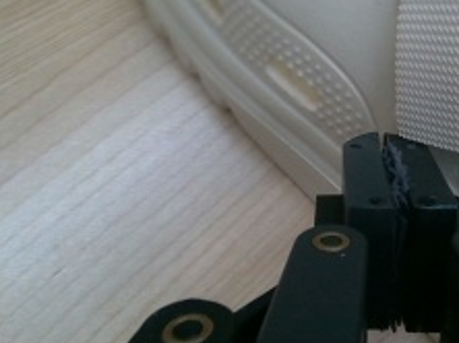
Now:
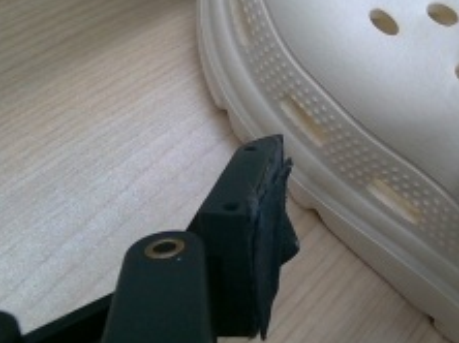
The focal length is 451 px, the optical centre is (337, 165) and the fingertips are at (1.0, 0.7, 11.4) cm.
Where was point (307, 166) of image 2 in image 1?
[211, 50]
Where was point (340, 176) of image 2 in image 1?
[241, 59]
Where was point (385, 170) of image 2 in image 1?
[278, 43]
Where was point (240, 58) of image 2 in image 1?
out of view
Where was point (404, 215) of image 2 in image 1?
[302, 101]
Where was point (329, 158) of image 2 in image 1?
[229, 37]
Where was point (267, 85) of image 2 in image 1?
out of view
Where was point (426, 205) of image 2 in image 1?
[319, 83]
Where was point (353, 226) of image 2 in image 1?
[263, 124]
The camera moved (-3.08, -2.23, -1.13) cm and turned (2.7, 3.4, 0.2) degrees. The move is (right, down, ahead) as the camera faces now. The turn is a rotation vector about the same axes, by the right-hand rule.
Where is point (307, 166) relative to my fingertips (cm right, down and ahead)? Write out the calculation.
Match in image 1: (211, 50)
Lens distortion: small
Corrected for the turn = (211, 50) rotated by (-2.7, -3.4, -0.2) degrees = (183, 71)
Parallax in x = 183 - 307 = -124 px
Pixels from centre = 183 - 337 = -154 px
Depth = (focal length * move right - pixels from centre * move ahead) / parallax = (451 * (-3.08) - (-154) * (-1.13)) / (-124) = (-1389.08 - 174.02) / (-124) = -1563.1 / (-124) = 12.6 cm
Right of the camera = (x - centre x) * depth / focal length = (307 - 337) * 12.6 / 451 = -0.8 cm
Down from the camera = (y - centre y) * depth / focal length = (166 - 165) * 12.6 / 451 = 0.0 cm
From the fingertips = (right, down, depth) - fingertips = (-0.8, 0.0, 12.6) - (1.0, 0.7, 11.4) = (-1.8, -0.7, 1.2) cm
Is that point where the fingertips would close? maybe
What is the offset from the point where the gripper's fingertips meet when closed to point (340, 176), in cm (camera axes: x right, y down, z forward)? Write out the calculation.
Match in image 1: (241, 59)
Lens distortion: small
Corrected for the turn = (241, 59) rotated by (-2.7, -3.4, -0.2) degrees = (213, 80)
Parallax in x = 213 - 340 = -127 px
Pixels from centre = 213 - 337 = -124 px
Depth = (focal length * move right - pixels from centre * move ahead) / parallax = (451 * (-3.08) - (-124) * (-1.13)) / (-127) = (-1389.08 - 140.12) / (-127) = -1529.2 / (-127) = 12.0 cm
Right of the camera = (x - centre x) * depth / focal length = (340 - 337) * 12.0 / 451 = 0.1 cm
Down from the camera = (y - centre y) * depth / focal length = (176 - 165) * 12.0 / 451 = 0.3 cm
From the fingertips = (right, down, depth) - fingertips = (0.1, 0.3, 12.0) - (1.0, 0.7, 11.4) = (-0.9, -0.4, 0.6) cm
Is that point where the fingertips would close? maybe
